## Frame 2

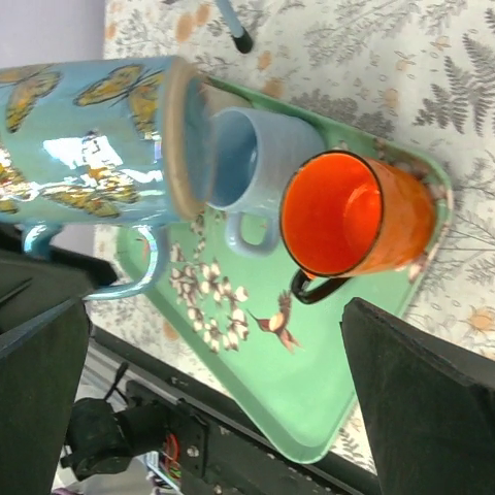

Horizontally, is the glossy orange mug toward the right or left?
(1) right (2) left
1
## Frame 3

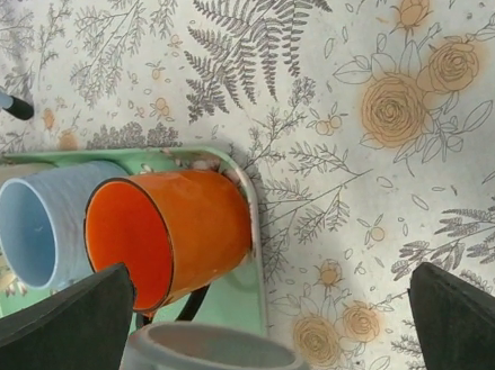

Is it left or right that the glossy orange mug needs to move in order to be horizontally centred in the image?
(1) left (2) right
2
